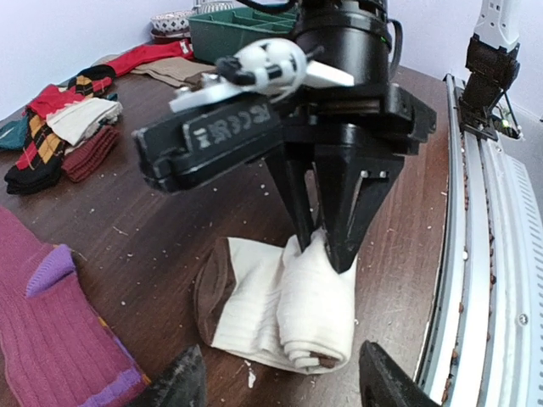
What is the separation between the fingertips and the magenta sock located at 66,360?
14.2 centimetres

